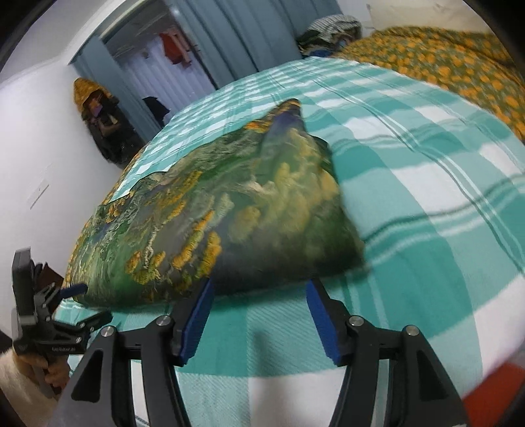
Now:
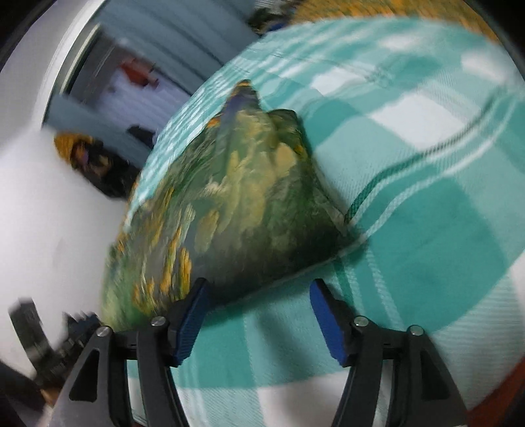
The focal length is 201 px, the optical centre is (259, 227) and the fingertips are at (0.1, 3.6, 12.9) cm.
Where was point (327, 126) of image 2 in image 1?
[355, 167]
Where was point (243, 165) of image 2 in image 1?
[293, 178]
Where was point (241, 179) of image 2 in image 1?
[289, 189]
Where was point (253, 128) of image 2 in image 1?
[304, 149]
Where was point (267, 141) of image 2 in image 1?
[316, 165]
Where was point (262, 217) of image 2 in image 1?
[304, 227]
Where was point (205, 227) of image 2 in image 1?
[243, 220]
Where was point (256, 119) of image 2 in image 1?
[307, 142]
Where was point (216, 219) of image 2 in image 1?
[256, 216]
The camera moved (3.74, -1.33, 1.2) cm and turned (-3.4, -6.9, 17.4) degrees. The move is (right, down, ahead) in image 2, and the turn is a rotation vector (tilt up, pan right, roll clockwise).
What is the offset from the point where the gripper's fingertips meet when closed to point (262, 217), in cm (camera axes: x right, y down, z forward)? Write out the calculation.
Match in image 1: (304, 227)
Lens distortion: small
Corrected for the turn = (304, 227) rotated by (3.4, 6.9, -17.4) degrees = (326, 197)
Parallax in x = 326 - 262 = 64 px
Pixels from centre = 326 - 259 = 67 px
Depth = (focal length * move right - pixels from centre * move ahead) / parallax = (201 * 3.74 - 67 * 1.2) / 64 = (751.74 - 80.4) / 64 = 671.34 / 64 = 10.5 cm
Right of the camera = (x - centre x) * depth / focal length = (262 - 259) * 10.5 / 201 = 0.2 cm
Down from the camera = (y - centre y) * depth / focal length = (217 - 227) * 10.5 / 201 = -0.5 cm
Offset = (right, down, depth) - fingertips = (0.2, -0.5, 10.5) - (0.1, 3.6, 12.9) = (0.1, -4.1, -2.4) cm
Is that point where the fingertips would close? no
